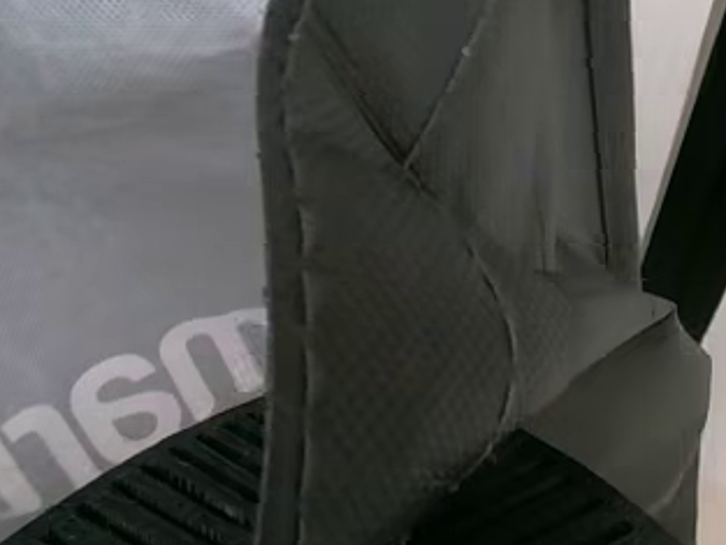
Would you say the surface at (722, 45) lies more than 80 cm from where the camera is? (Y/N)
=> N
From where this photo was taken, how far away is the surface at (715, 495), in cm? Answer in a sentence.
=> From the viewpoint of this photo, the surface at (715, 495) is 49.2 cm away.
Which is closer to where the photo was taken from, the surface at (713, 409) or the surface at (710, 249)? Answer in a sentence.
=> Out of the surface at (713, 409) and the surface at (710, 249), closest to the camera is the surface at (710, 249).
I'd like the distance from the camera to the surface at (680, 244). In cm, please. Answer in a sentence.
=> The surface at (680, 244) appears at a camera distance of 40.0 cm.
